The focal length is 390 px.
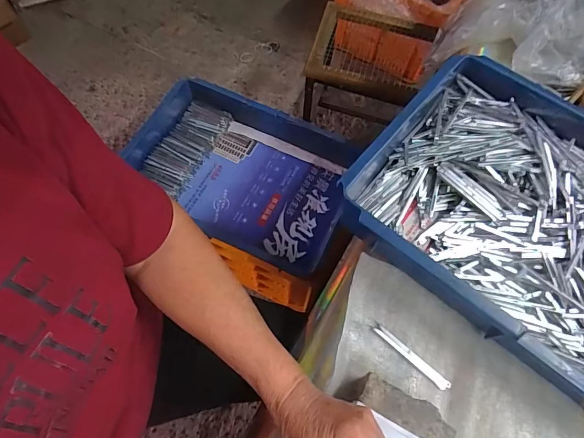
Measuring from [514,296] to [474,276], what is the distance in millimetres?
42

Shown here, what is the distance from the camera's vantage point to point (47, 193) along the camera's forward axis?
0.719 feet

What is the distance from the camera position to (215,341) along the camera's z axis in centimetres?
33.7

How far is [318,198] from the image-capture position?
772 millimetres

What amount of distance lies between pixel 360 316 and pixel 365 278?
0.043 m

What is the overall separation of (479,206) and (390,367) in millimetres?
209

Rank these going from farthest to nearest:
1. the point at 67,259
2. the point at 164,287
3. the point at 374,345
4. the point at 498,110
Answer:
1. the point at 498,110
2. the point at 374,345
3. the point at 164,287
4. the point at 67,259

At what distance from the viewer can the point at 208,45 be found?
1.188 meters

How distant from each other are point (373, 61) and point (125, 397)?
113.7 cm

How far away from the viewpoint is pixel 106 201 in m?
0.267

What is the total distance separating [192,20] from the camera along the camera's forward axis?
123.6 cm

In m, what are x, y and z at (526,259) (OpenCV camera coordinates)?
(0.253, 0.043, 0.419)

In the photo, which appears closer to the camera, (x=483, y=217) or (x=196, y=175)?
(x=483, y=217)

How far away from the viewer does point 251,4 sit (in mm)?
1209

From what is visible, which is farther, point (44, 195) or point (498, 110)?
point (498, 110)

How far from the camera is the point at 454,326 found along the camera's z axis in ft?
1.367

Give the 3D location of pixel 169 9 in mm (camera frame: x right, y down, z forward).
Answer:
(-381, -649, 1204)

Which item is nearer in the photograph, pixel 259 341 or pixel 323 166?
pixel 259 341

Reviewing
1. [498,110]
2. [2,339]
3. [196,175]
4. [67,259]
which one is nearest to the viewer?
[2,339]

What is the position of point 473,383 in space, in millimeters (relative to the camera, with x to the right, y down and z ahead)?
(182, 166, 390)

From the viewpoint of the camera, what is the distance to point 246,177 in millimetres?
777

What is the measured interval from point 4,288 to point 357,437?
0.793 feet

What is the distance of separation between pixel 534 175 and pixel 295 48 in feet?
3.051
